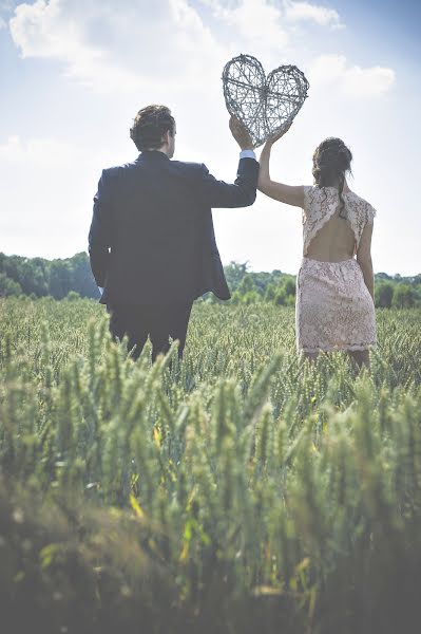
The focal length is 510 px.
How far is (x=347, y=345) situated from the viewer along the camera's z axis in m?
4.24

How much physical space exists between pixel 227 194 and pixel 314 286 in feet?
4.21

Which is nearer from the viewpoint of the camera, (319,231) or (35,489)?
(35,489)

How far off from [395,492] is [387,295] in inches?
1152

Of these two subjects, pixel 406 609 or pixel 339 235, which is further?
pixel 339 235

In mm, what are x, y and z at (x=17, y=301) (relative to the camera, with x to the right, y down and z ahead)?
(-5763, -457, 15297)

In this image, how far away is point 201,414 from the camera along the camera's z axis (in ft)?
3.64

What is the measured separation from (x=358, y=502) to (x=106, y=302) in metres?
2.54

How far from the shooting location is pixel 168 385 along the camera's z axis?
230 centimetres

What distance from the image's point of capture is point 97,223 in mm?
3283

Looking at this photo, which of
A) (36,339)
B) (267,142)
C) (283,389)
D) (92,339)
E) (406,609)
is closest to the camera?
(406,609)

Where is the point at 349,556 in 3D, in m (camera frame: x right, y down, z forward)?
(0.27, 0.46, 0.98)

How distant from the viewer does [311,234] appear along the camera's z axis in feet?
13.7

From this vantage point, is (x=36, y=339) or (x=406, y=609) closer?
(x=406, y=609)

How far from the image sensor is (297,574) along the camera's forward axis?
104 cm

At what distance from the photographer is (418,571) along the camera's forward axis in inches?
34.6

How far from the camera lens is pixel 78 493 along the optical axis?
110cm

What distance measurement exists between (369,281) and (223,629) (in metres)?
3.78

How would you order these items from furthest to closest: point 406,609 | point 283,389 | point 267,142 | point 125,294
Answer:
point 267,142
point 125,294
point 283,389
point 406,609

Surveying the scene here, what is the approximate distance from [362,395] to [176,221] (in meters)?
2.51

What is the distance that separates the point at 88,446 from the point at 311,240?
3311 millimetres

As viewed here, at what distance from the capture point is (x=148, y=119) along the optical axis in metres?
3.37

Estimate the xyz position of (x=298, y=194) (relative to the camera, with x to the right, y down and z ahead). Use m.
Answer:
(0.71, -0.98, 4.14)
